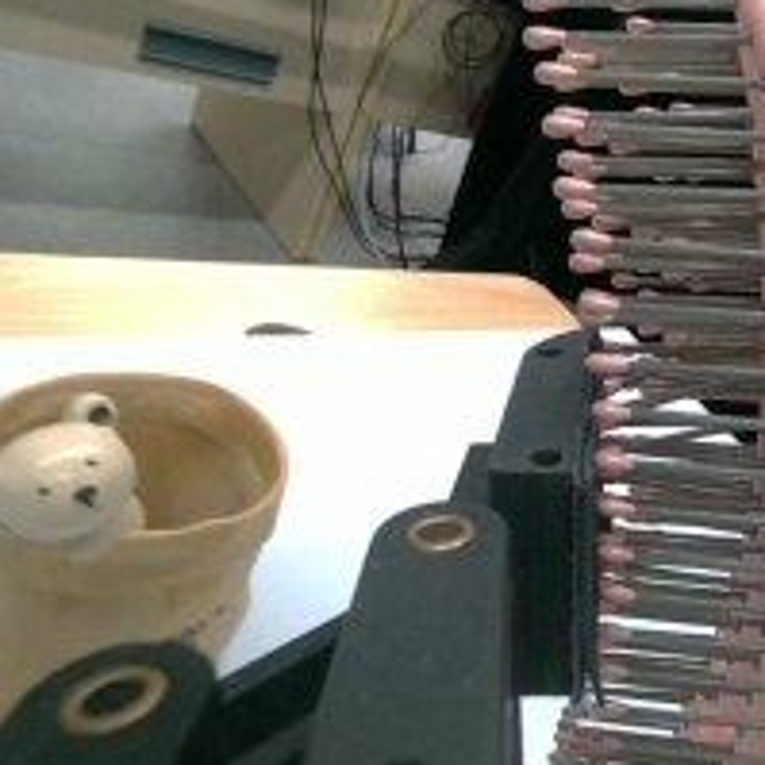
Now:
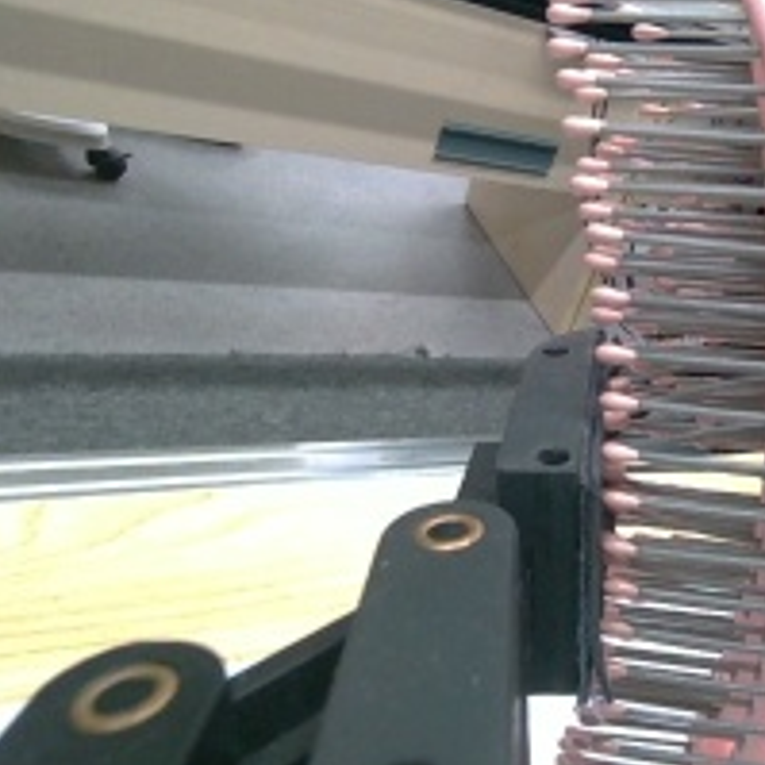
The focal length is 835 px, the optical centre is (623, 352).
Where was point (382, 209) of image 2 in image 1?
[90, 124]
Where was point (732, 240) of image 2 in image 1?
moved
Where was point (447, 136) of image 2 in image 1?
[152, 35]
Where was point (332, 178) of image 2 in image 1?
[26, 88]
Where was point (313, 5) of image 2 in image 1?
out of view
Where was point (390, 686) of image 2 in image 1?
on the gripper
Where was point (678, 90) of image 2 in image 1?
moved
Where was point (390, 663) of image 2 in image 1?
on the gripper
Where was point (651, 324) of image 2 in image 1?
moved
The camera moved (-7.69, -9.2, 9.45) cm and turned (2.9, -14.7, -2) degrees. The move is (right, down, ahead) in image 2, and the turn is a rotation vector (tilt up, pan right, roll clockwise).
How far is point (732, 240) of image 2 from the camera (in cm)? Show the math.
Same point in image 1: it moved, so can't triangulate
Estimated depth ≈ 9.3 cm
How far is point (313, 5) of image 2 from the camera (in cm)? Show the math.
Same point in image 1: out of view, so can't triangulate
Estimated depth ≈ 113.9 cm
